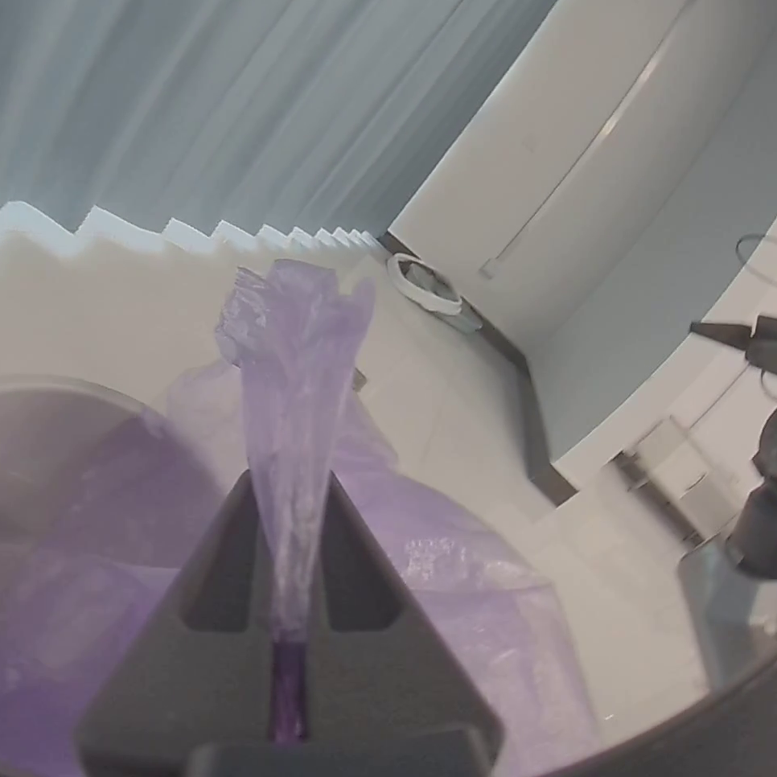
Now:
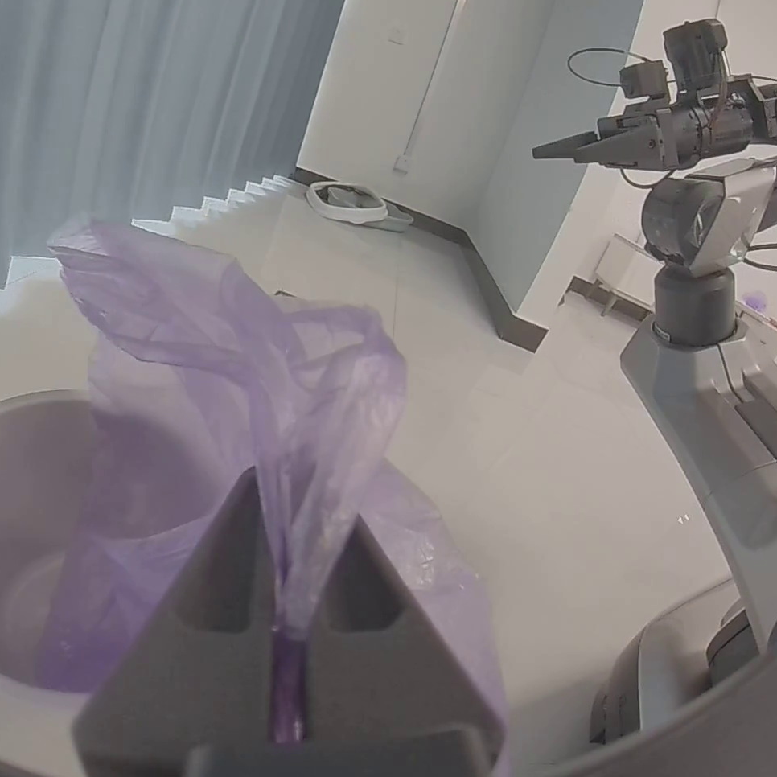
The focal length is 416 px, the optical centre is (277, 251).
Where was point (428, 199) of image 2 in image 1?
[502, 312]
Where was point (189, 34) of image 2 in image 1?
[348, 65]
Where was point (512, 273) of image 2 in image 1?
[565, 422]
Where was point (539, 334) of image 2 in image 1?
[568, 491]
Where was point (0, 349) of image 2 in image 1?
[45, 292]
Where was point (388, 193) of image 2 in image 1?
[466, 291]
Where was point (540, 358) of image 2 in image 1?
[556, 513]
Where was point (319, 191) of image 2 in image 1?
[401, 263]
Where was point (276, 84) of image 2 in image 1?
[403, 145]
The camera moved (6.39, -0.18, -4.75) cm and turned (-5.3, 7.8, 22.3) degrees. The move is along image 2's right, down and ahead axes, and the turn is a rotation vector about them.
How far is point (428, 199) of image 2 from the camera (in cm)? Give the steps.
Same point in image 1: (502, 312)
Lens distortion: too large to triangulate
Depth by eye ~ 219.9 cm
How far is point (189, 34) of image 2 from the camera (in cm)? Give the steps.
Same point in image 1: (348, 65)
Lens distortion: too large to triangulate
Depth by eye ~ 93.7 cm
